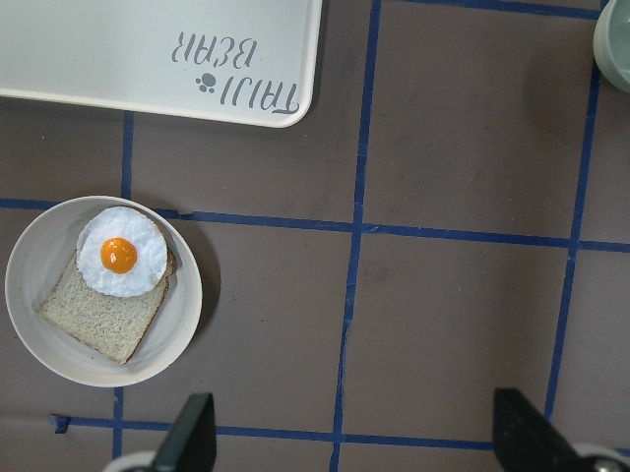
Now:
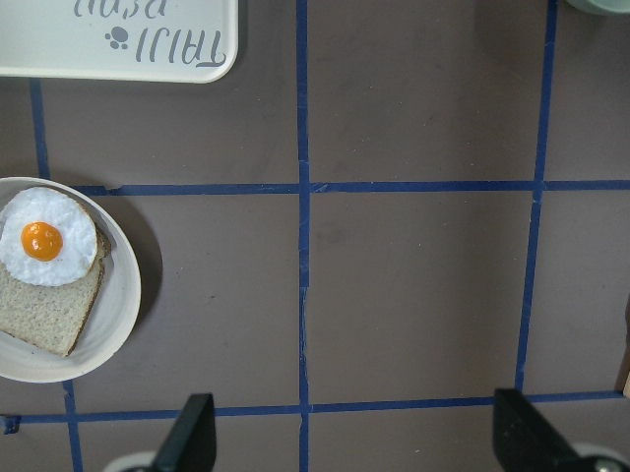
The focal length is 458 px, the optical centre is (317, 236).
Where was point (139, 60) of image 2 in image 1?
[222, 103]
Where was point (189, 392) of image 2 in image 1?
[230, 410]
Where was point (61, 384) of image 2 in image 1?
[113, 390]
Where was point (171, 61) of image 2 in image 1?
[251, 106]
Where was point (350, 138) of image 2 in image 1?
[403, 186]
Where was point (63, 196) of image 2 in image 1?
[143, 216]
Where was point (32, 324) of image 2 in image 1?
[97, 331]
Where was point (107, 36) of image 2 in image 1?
[198, 81]
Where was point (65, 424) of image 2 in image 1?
[111, 429]
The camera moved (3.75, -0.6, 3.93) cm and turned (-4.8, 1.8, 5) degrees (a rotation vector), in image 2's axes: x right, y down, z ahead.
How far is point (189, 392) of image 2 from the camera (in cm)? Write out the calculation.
Match in image 1: (230, 410)
Lens distortion: small
With the camera's turn undone = (230, 410) rotated by (4.8, -1.8, -5) degrees = (231, 376)
Parallax in x = 231 - 189 = 42 px
Pixels from centre = 231 - 317 = -86 px
Depth = (focal length · move right - pixels from centre · move ahead) / parallax = (458 · 3.75 - (-86) · 3.93) / 42 = (1717.5 - (-337.98)) / 42 = 2055.48 / 42 = 48.9 cm
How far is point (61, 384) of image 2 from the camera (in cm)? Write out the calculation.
Match in image 1: (113, 390)
Lens distortion: small
With the camera's turn undone = (113, 390) rotated by (4.8, -1.8, -5) degrees = (114, 368)
Parallax in x = 114 - 61 = 53 px
Pixels from centre = 114 - 317 = -203 px
Depth = (focal length · move right - pixels from centre · move ahead) / parallax = (458 · 3.75 - (-203) · 3.93) / 53 = (1717.5 - (-797.79)) / 53 = 2515.29 / 53 = 47.5 cm
